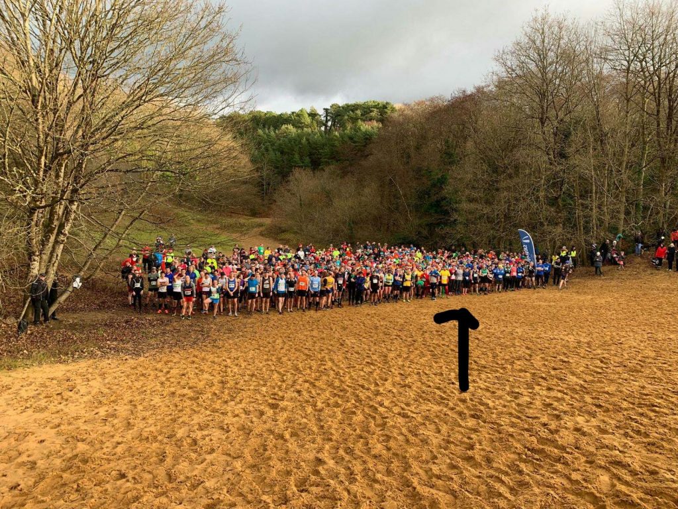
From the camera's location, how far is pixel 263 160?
160 feet

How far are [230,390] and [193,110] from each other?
840 cm

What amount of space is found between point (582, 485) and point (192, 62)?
43.8 ft

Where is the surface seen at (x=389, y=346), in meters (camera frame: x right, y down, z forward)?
(1.46, 2.66, 11.80)

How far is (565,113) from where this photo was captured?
3075 centimetres

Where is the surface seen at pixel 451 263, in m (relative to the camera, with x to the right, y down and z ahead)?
(6.60, 0.52, 23.98)

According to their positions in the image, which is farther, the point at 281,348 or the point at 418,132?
the point at 418,132

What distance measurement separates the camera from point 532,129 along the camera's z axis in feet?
103

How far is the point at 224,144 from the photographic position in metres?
13.0

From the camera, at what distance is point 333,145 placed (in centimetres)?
5534

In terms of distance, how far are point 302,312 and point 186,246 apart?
22.3 ft

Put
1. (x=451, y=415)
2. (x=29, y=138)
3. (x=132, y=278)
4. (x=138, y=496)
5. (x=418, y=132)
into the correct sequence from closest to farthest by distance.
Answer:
(x=138, y=496) → (x=451, y=415) → (x=29, y=138) → (x=132, y=278) → (x=418, y=132)

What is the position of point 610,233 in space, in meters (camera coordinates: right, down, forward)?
(20.10, -1.55, 30.42)

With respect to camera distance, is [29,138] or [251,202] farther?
[251,202]

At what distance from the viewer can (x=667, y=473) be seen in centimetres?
528

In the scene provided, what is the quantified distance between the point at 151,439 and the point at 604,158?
33243mm

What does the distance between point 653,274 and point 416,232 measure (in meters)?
19.2

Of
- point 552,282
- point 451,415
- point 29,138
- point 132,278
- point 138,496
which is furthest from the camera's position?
point 552,282

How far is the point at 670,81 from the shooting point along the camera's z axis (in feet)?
91.5

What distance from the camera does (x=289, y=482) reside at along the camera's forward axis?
5559 mm

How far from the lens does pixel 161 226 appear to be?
488 inches

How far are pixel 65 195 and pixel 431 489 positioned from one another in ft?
37.0

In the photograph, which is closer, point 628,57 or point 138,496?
point 138,496
